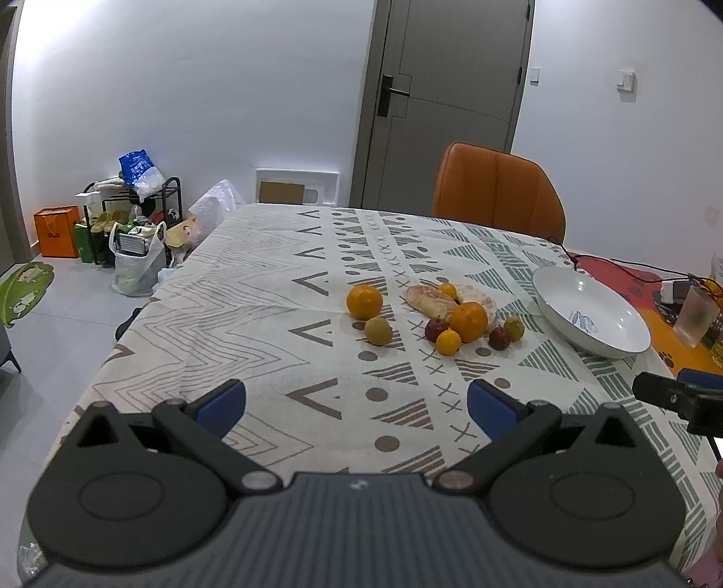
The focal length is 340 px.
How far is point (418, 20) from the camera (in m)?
1.278
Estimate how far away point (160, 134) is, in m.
1.500
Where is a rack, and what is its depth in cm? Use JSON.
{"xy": [131, 217], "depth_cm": 155.7}
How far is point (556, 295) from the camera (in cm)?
44.6
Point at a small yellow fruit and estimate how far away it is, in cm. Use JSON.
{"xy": [448, 342], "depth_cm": 31.9}
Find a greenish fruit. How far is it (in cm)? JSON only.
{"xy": [378, 331], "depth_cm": 32.0}
